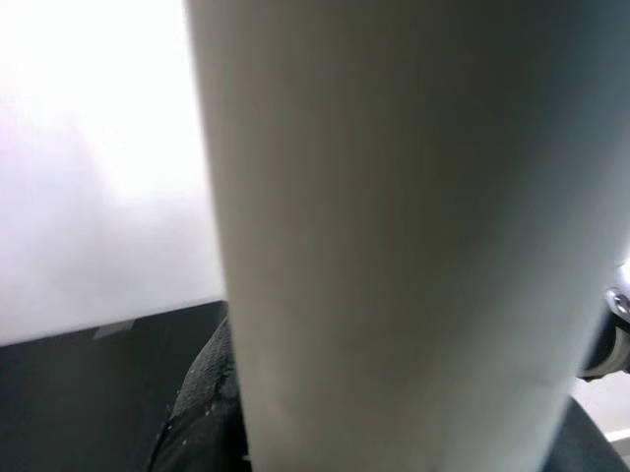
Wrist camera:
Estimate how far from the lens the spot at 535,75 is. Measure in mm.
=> Its depth is about 60 millimeters.
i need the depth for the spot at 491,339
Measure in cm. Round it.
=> It's about 6 centimeters away.
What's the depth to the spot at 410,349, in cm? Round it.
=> Depth: 6 centimeters.
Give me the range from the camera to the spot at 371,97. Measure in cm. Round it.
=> Close to 7 centimeters.
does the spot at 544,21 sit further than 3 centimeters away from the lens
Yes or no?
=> Yes
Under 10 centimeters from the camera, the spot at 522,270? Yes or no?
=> Yes
